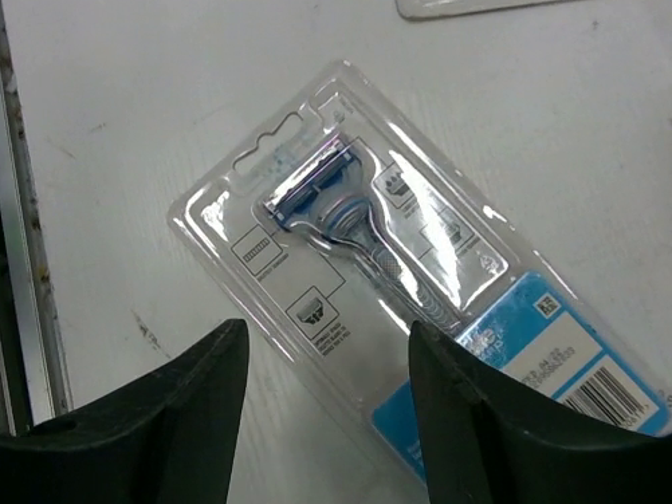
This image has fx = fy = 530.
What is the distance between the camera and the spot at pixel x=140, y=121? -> 23 cm
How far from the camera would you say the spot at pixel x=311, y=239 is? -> 22 cm
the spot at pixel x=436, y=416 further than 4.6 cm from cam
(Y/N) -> Y
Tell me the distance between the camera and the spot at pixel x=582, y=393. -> 18 cm
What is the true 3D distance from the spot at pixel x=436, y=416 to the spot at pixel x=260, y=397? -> 12 cm
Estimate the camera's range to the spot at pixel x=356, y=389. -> 21 cm
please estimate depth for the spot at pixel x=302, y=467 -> 21 cm
